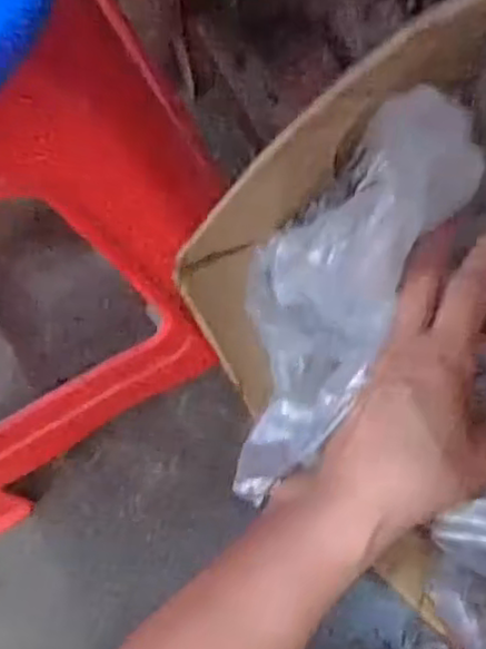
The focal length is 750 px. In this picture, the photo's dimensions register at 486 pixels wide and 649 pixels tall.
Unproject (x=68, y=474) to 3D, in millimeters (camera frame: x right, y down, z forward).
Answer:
(-162, 139, 687)

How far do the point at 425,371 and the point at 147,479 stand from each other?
39.7 centimetres

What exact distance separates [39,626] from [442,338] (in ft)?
1.623

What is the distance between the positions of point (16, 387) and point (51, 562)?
16.9cm

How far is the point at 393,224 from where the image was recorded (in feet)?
1.081

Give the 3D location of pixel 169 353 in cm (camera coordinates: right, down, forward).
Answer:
(-5.3, 2.2, 55.0)

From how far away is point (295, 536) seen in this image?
310mm

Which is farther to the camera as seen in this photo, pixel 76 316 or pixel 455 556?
pixel 76 316

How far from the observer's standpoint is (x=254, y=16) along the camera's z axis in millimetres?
654

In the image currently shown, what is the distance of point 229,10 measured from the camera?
0.644 metres

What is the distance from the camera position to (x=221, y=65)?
2.170ft

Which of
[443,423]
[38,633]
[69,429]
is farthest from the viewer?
[38,633]

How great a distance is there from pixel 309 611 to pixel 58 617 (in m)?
0.441

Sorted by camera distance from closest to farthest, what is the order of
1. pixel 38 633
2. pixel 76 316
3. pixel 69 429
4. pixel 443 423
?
pixel 443 423, pixel 69 429, pixel 38 633, pixel 76 316

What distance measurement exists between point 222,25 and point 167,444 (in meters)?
0.349

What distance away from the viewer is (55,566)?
2.202 feet

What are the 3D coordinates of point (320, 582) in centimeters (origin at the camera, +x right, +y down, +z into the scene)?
(3.3, 10.8, 30.2)

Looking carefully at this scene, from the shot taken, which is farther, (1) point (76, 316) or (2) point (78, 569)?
(1) point (76, 316)

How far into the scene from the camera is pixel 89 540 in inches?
26.52

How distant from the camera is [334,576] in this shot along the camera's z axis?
30.6cm

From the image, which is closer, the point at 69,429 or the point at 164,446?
the point at 69,429

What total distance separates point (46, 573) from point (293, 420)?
0.401 m

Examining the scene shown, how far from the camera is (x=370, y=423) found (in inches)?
13.57
